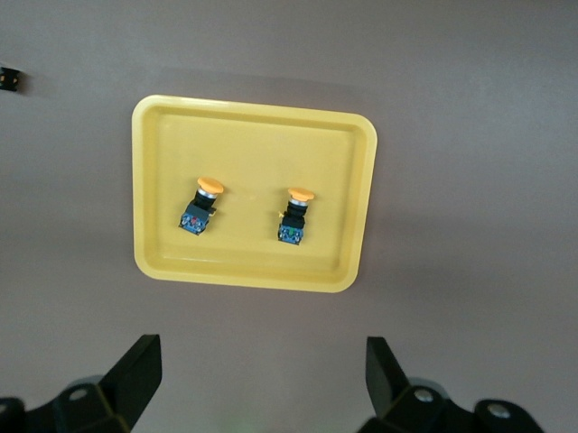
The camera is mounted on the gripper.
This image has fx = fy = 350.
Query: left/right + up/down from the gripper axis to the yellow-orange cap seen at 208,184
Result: The alignment correction needed for the yellow-orange cap seen at 208,184 in the end effector's frame is 4.1 in to the left and 2.7 in up.
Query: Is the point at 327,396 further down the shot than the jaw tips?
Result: Yep.
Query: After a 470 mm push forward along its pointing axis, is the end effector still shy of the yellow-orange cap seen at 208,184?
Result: nope
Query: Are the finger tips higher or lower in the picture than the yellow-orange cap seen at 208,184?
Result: In the picture, the finger tips appear lower than the yellow-orange cap seen at 208,184.
